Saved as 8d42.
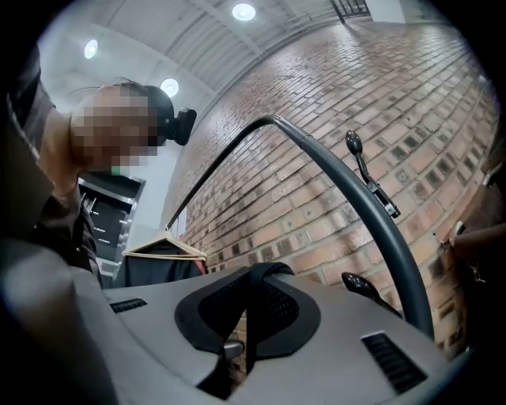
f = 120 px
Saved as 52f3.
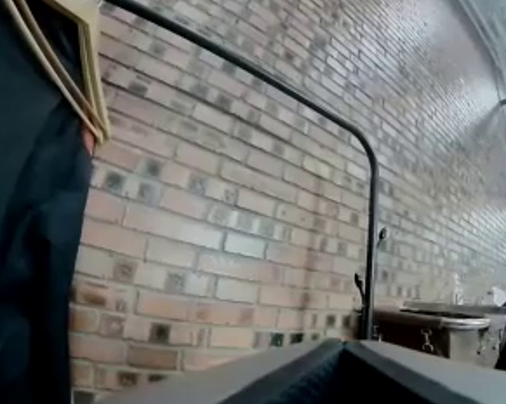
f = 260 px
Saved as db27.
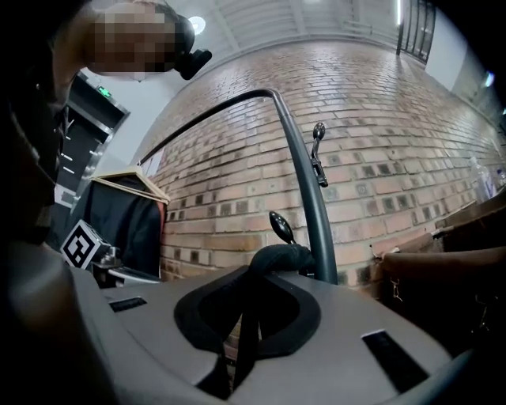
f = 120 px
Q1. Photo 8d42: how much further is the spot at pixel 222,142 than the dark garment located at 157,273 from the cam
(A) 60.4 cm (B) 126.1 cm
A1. (A)

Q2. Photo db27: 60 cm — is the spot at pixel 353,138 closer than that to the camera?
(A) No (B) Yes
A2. (B)

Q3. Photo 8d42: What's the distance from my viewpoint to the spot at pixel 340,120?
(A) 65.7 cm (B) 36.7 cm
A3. (B)

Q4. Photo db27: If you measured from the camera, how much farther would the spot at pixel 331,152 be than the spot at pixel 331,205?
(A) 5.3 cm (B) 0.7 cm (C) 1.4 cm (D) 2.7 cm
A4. (A)

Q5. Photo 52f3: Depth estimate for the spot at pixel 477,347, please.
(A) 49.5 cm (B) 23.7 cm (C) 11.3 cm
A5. (A)

